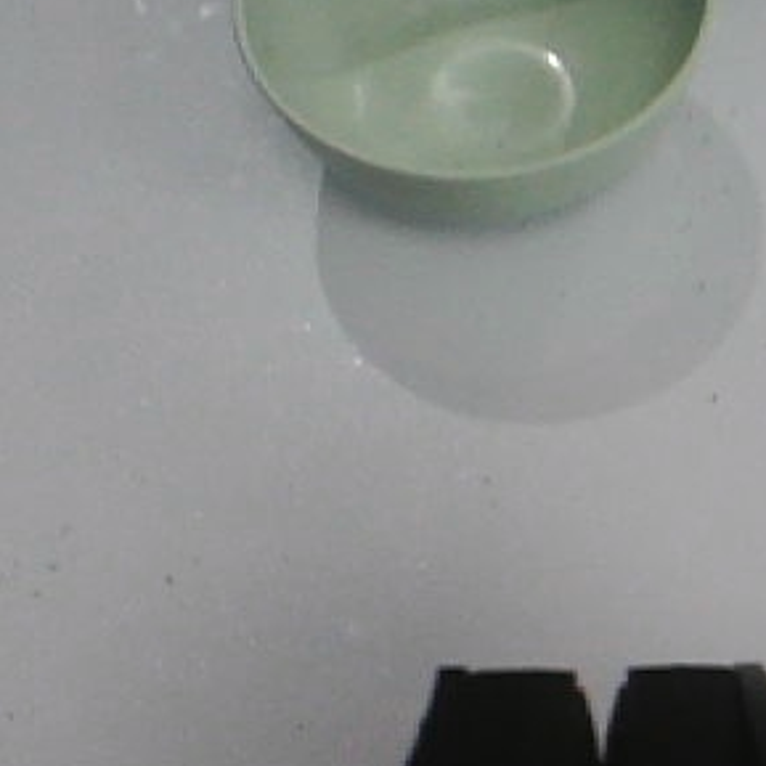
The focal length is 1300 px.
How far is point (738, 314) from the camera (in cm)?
38.8
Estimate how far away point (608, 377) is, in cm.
37.9
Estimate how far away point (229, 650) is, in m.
0.344
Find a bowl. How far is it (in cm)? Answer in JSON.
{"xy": [475, 1], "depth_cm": 44.3}
